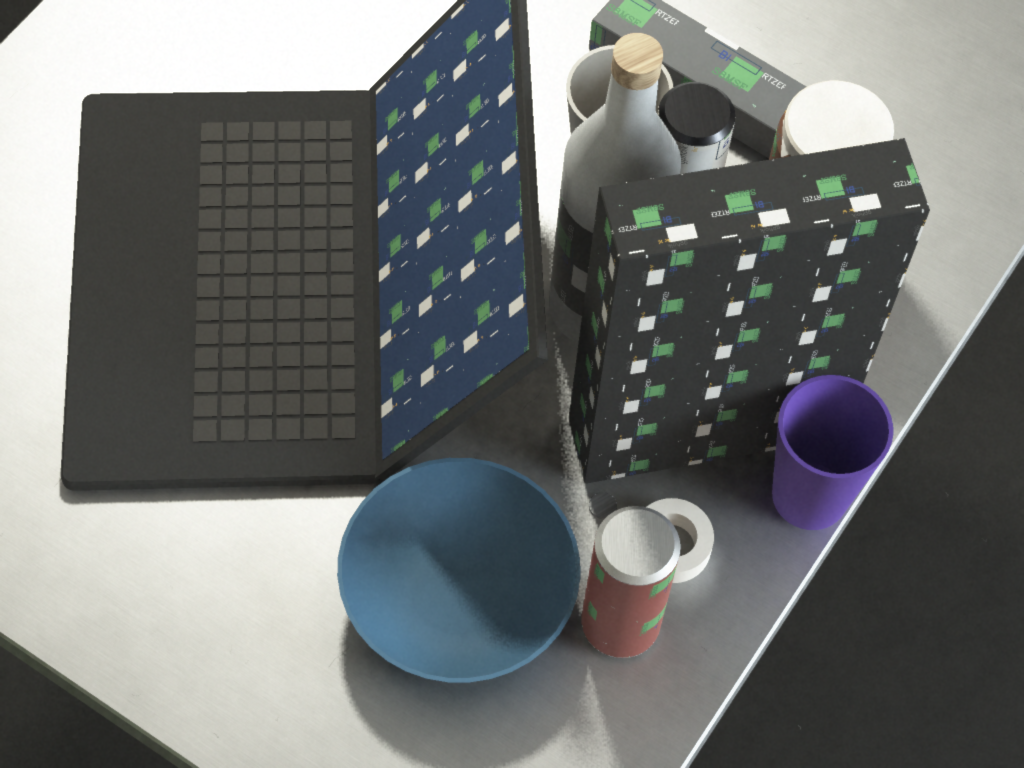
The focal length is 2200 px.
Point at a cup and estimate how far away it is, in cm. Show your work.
Location: (829, 442)
Opposite edges: (778, 418), (866, 482)
Apparent size = √((866 − 778)² + (482 − 418)²) = 109 px
Actual size ≈ 7.1 cm
Distance = focal length × actual size / apparent size = 2200 × 7.1 / 109 = 143.3 cm
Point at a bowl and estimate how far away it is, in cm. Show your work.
Location: (458, 570)
Opposite edges: (337, 570), (579, 570)
Apparent size = 579 − 337 = 242 px
Actual size ≈ 15.9 cm
Distance = focal length × actual size / apparent size = 2200 × 15.9 / 242 = 144.5 cm
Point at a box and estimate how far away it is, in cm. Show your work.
Location: (734, 300)
Opposite edges: (579, 337), (900, 285)
Apparent size = √((900 − 579)² + (337 − 285)²) = 325 px
Actual size ≈ 20.6 cm
Distance = focal length × actual size / apparent size = 2200 × 20.6 / 325 = 139.4 cm
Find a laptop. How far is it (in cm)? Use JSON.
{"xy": [305, 269], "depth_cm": 157.4}
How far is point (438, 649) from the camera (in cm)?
145.1
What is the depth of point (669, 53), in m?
1.645
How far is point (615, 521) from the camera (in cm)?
135.9
